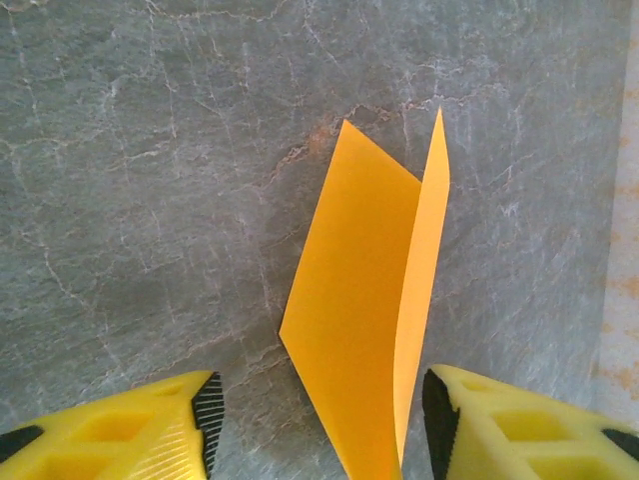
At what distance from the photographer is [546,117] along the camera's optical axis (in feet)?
1.122

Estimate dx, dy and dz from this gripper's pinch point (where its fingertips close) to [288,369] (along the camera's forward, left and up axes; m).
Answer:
(0.071, 0.012, -0.019)

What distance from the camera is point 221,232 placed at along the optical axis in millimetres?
138

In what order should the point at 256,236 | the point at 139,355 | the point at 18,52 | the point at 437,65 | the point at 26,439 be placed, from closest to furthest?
1. the point at 26,439
2. the point at 18,52
3. the point at 139,355
4. the point at 256,236
5. the point at 437,65

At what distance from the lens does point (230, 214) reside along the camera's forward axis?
14.0 centimetres

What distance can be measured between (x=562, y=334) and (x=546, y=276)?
101mm

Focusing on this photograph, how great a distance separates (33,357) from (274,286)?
80 millimetres

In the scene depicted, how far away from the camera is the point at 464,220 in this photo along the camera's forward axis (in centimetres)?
25.6

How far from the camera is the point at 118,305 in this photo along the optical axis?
117mm

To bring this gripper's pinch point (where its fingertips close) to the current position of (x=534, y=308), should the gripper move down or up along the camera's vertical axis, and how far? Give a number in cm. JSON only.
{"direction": "down", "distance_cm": 2.8}

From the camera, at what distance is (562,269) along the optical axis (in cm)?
40.7

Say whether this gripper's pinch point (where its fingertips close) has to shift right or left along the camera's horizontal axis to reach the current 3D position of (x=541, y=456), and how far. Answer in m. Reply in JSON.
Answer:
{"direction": "right", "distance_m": 0.032}

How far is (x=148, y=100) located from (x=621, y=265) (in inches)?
27.48

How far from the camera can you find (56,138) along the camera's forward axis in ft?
0.338

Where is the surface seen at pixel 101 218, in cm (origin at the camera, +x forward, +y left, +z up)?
(11.2, 6.1, 0.6)

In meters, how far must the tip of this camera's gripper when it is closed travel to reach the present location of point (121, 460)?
0.047

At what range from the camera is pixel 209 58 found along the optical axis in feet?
0.426

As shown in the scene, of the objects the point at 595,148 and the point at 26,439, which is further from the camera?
the point at 595,148

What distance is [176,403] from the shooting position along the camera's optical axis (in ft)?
0.242

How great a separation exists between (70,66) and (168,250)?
57mm

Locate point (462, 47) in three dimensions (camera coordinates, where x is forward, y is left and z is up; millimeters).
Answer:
(237, -90, 118)

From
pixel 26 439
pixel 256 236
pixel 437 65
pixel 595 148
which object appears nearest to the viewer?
pixel 26 439

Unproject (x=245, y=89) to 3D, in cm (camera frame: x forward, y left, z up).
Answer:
(14.0, 2.5, 5.4)

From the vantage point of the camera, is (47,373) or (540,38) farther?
(540,38)

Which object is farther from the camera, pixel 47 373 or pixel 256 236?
pixel 256 236

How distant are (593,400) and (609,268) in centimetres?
19.7

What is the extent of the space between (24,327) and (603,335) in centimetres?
73.9
